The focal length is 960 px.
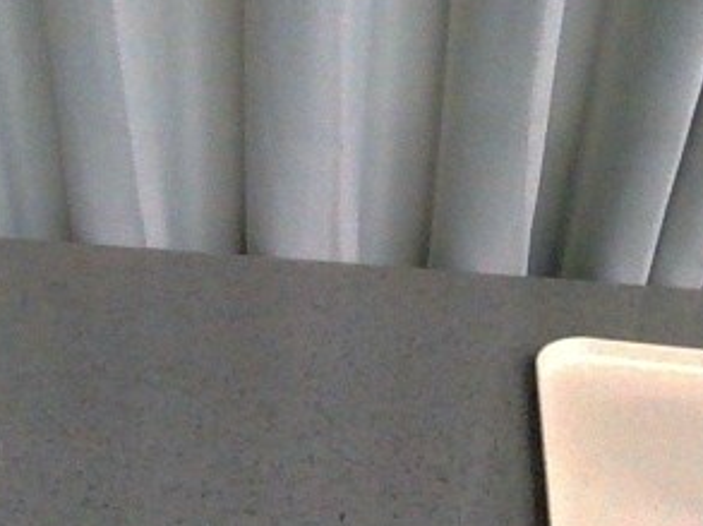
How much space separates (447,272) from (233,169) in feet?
0.556

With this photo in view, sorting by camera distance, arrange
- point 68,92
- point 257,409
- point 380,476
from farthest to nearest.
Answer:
1. point 68,92
2. point 257,409
3. point 380,476

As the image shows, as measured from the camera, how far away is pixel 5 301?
0.624 metres

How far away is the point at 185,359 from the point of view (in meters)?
0.568

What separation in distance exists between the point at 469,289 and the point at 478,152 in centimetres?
9.7

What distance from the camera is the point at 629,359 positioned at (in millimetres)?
591

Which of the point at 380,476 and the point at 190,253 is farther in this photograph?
the point at 190,253

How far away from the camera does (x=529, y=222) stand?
2.190 ft

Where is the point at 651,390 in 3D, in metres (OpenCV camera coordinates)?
(0.173, 0.075, 0.566)

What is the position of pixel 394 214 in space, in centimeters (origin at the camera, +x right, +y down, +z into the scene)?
(3.0, -3.3, 69.6)

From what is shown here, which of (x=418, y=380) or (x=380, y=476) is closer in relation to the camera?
(x=380, y=476)

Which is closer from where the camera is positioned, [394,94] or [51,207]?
[394,94]

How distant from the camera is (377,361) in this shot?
57.8 centimetres

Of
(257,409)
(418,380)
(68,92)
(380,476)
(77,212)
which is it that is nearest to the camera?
(380,476)

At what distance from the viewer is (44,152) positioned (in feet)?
2.237

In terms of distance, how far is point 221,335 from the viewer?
0.599 metres

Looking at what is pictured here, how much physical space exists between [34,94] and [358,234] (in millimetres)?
247

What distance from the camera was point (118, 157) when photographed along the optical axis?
2.131ft

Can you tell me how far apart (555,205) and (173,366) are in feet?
0.970

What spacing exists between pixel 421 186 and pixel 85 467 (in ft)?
1.062

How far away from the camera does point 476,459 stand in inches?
19.51

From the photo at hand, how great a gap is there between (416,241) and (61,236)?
10.53 inches

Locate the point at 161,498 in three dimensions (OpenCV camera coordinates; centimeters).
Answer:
(-9.2, 11.3, 45.0)
